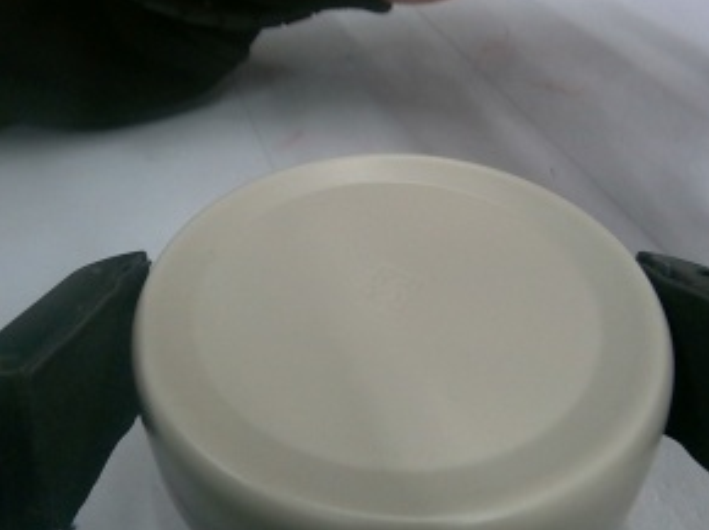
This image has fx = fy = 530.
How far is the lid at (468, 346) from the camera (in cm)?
7.1
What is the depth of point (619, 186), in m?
0.167
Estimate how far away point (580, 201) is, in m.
0.165
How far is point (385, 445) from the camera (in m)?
0.062
